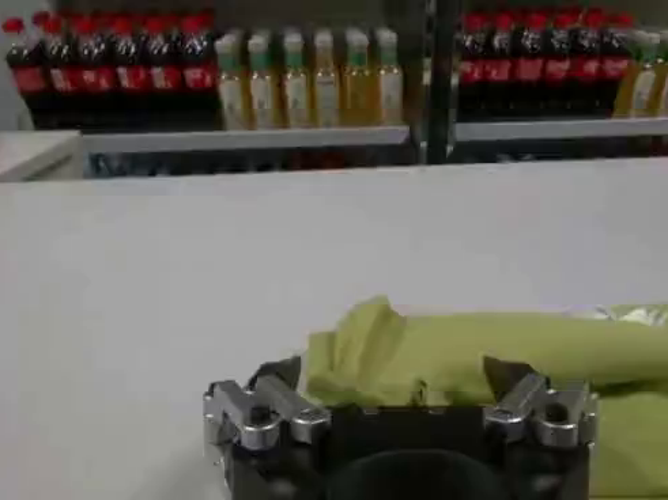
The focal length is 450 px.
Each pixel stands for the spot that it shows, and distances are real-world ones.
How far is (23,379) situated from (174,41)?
3.015ft

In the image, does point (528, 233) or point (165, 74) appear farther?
point (165, 74)

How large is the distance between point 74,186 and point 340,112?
65.2cm

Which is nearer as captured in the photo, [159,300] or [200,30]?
[159,300]

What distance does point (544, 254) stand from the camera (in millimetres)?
378

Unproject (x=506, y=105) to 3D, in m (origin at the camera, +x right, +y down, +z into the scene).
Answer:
(0.425, -0.355, 1.073)

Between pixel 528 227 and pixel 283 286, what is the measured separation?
247 mm

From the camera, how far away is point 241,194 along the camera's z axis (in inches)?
20.52

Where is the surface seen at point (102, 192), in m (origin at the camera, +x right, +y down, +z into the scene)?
(-0.268, -0.067, 0.542)

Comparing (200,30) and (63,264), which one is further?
(200,30)

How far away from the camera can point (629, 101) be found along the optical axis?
3.479ft

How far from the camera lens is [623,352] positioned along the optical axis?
215 millimetres

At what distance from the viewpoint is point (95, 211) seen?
1.622 feet

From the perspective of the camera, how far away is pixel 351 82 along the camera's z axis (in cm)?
104.1

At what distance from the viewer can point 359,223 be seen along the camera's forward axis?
44.6 centimetres

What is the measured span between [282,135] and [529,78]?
602mm

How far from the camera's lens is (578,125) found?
105.6 centimetres

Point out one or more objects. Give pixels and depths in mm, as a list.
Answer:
- shirt (611, 367): 215 mm
